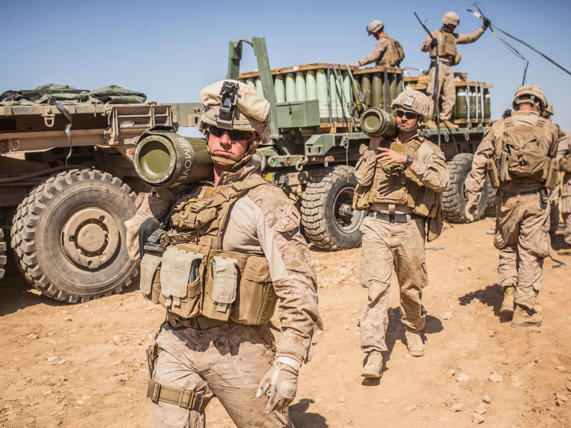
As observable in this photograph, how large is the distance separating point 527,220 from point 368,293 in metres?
1.99

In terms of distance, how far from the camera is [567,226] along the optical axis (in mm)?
8507

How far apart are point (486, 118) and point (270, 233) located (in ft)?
36.6

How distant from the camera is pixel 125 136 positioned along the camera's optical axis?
6.79 meters

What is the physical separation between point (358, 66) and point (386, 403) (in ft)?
22.7

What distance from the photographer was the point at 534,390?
405 cm

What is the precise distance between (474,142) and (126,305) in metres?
8.66

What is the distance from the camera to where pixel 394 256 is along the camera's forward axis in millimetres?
4583

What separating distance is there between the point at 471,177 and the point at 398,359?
2015 millimetres

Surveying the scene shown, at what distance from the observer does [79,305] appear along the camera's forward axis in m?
6.37

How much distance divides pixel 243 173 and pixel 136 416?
7.38 feet

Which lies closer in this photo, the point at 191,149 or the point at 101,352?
the point at 191,149

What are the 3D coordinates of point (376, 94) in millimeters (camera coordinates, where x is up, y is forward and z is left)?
(2095, 9520, -1590)

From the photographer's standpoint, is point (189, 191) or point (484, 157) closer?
point (189, 191)

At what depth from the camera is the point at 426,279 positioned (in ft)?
15.2

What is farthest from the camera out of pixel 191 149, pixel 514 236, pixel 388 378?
pixel 514 236

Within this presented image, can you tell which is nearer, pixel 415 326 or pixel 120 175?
pixel 415 326

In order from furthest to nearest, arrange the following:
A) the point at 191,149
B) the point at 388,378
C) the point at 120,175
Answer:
the point at 120,175, the point at 388,378, the point at 191,149

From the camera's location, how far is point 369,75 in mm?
9661

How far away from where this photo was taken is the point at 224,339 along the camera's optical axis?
2.46 meters

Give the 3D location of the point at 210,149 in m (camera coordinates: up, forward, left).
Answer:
(0.30, 2.54, 0.35)

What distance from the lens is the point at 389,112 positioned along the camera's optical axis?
10267 mm

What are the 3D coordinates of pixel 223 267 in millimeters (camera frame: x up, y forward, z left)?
(-224, 2273, 261)
